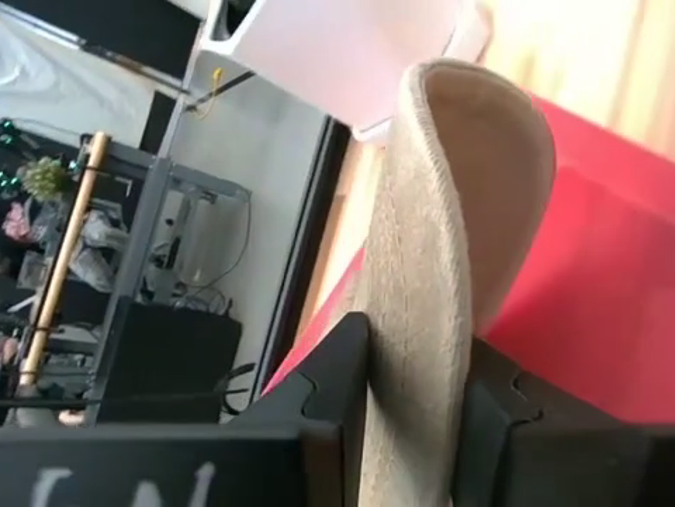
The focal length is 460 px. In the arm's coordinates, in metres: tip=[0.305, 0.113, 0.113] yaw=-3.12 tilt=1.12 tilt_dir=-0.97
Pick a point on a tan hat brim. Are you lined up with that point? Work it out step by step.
Tan hat brim: at (443, 224)
Going straight down, the gripper lands at: (619, 407)
Offset right in the image ≈ 0.033 m (measured parallel to the ground, though from here the point appears left of the landing spot)
Offset up in the image ≈ 0.006 m
Image right, in the arm's axes = (cos(yaw), sin(yaw)) = (cos(-3.12), sin(-3.12)) = (-1.000, -0.022)
Image up, in the arm's axes = (-sin(yaw), cos(yaw)) = (0.022, -1.000)
Move = offset right * image right + offset up * image up = 0.033 * (-1.000, -0.022) + 0.006 * (0.022, -1.000) = (-0.033, -0.007) m
Target = tip + move = (0.305, 0.113) + (-0.033, -0.007) = (0.272, 0.106) m
Length of the move = sqrt((-0.033)^2 + (-0.007)^2) = 0.034 m
Lined up (within 0.02 m)? 0.034 >= 0.02, so no
